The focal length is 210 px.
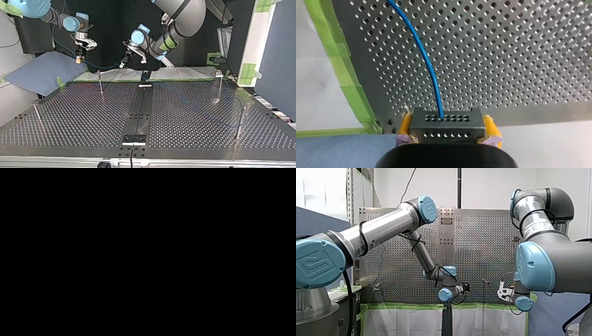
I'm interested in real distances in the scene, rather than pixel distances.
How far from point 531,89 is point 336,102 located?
406mm

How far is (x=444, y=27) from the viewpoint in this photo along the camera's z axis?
1.113ft

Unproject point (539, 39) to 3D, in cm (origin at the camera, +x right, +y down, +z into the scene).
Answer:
(15.7, -8.3, 34.8)

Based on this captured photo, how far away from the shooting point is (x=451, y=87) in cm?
41.5

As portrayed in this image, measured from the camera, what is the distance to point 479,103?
0.44 meters

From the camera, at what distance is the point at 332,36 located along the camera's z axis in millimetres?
355

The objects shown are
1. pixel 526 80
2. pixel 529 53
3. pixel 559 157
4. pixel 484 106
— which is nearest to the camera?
pixel 529 53

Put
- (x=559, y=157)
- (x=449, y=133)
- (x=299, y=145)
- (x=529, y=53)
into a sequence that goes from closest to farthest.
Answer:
(x=449, y=133)
(x=529, y=53)
(x=559, y=157)
(x=299, y=145)

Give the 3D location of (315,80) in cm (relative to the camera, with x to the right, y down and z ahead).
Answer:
(-25.7, -1.8, 41.8)

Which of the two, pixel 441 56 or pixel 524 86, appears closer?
pixel 441 56

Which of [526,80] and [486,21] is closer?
[486,21]

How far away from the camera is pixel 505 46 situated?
1.172 ft

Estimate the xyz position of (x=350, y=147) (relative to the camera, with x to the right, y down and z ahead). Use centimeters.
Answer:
(-28.2, 17.4, 63.2)

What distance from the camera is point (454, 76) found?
1.307 feet

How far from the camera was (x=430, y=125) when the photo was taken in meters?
0.12

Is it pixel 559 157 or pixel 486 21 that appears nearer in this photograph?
pixel 486 21

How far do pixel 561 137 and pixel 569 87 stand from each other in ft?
0.52

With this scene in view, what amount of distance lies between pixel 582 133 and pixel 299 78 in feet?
2.05

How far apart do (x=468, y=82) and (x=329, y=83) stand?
0.28 meters

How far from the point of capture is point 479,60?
37.5 cm

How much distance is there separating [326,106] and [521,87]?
41.2 centimetres

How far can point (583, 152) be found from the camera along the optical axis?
543 millimetres

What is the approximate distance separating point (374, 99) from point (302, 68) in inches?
5.66
